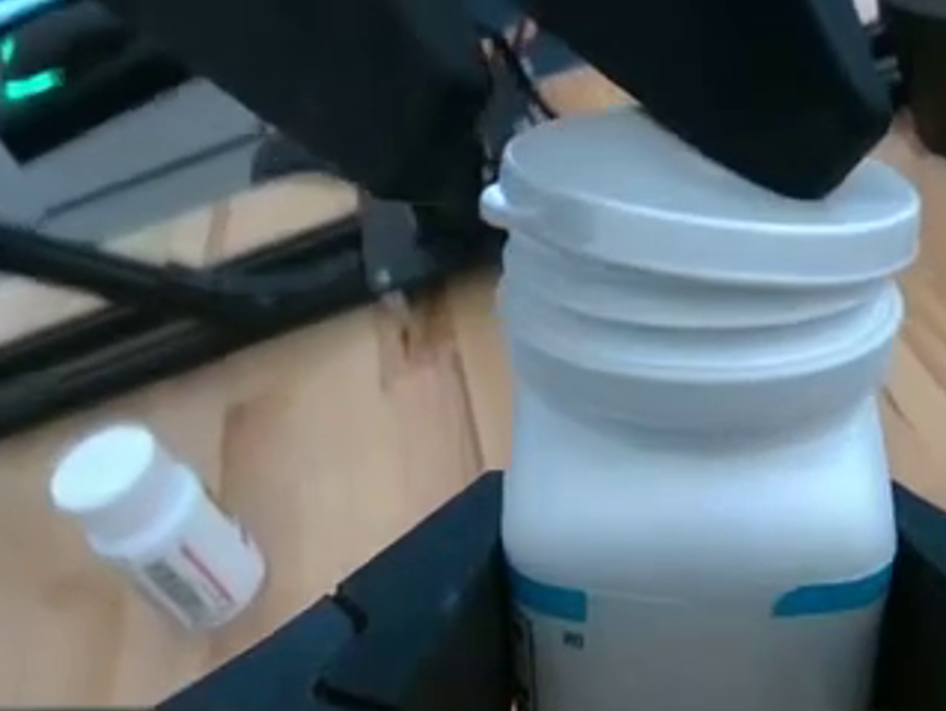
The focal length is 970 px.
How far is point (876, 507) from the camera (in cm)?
8.3
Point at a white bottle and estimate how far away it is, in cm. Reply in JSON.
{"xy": [703, 304], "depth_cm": 7.6}
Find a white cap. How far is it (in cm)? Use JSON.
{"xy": [120, 474], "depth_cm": 38.2}
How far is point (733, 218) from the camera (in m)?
0.075
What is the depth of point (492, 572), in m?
0.083
